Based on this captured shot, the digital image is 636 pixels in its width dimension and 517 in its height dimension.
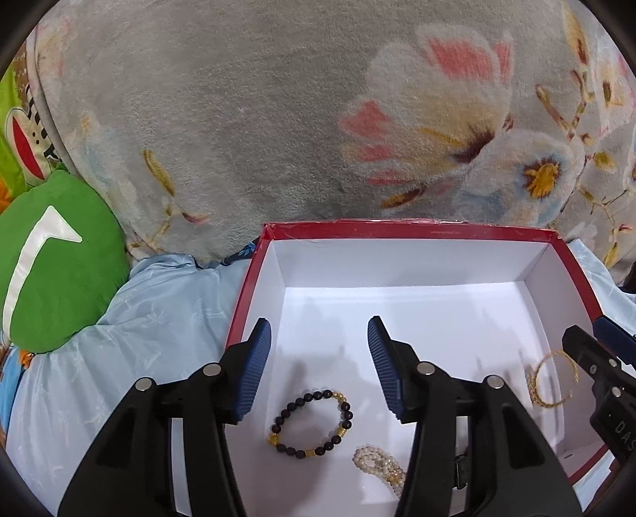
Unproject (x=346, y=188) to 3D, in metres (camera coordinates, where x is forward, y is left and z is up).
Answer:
(0.258, -0.031, 0.075)

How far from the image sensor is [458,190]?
0.24 m

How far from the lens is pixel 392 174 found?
236 millimetres

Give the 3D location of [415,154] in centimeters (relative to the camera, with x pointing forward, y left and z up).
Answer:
(21.5, -9.6, 10.2)

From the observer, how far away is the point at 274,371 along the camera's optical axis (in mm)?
203

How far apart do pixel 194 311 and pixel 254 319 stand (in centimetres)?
13.5

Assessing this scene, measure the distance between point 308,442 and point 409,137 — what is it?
28.3cm

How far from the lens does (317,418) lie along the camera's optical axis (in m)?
0.17

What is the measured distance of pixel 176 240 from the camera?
0.33m

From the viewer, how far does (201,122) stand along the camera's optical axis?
0.649ft

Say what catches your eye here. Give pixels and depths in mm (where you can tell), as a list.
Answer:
- pearl bracelet (380,465)
- black-and-gold bead bracelet (312,422)
- grey floral blanket (278,119): 200 mm
- gold chain bangle (551,382)
- green cushion (56,263)

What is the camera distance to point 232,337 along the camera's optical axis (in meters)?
0.14

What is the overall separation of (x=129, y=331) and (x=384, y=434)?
1.046 feet

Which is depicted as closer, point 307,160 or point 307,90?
point 307,90

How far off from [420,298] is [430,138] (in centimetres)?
16.6

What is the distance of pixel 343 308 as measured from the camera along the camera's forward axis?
0.25 metres

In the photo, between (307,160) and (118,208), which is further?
(118,208)

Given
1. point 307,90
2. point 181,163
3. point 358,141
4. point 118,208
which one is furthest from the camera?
point 118,208
